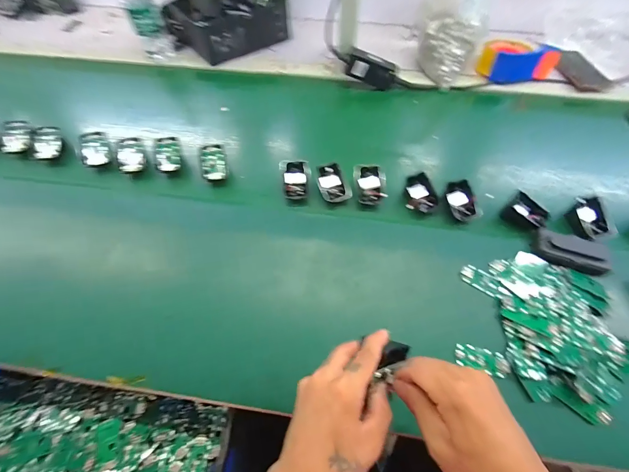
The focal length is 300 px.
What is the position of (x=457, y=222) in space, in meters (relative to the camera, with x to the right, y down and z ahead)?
(0.245, -0.023, 0.516)

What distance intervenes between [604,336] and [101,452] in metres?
0.705

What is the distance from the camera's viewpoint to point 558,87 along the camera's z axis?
708 mm

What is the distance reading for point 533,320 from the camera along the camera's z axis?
409 mm

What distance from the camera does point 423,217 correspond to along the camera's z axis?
521 mm

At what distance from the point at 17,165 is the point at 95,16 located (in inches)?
24.51

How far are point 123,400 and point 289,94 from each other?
771 millimetres

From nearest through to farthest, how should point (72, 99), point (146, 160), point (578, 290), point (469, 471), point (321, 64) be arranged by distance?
point (469, 471)
point (578, 290)
point (146, 160)
point (321, 64)
point (72, 99)

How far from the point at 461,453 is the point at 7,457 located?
0.591 metres

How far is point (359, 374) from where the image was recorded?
9.97 inches

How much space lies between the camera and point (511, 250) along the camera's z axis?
0.468 metres

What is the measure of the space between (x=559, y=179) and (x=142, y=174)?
2.542 feet

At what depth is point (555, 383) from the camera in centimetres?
38.8

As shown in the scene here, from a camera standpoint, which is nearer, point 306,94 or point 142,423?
point 142,423

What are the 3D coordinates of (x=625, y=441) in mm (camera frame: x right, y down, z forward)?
(504, 332, 487)

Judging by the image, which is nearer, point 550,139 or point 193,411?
point 193,411

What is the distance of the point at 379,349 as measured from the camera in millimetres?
280

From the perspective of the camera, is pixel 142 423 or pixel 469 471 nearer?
pixel 469 471

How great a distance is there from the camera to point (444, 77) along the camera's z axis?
0.702 m

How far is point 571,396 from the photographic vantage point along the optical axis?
0.381 metres

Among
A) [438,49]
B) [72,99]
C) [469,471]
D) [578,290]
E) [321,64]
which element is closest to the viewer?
[469,471]

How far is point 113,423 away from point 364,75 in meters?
0.798

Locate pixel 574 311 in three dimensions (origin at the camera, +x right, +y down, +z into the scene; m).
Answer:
(0.362, 0.105, 0.419)
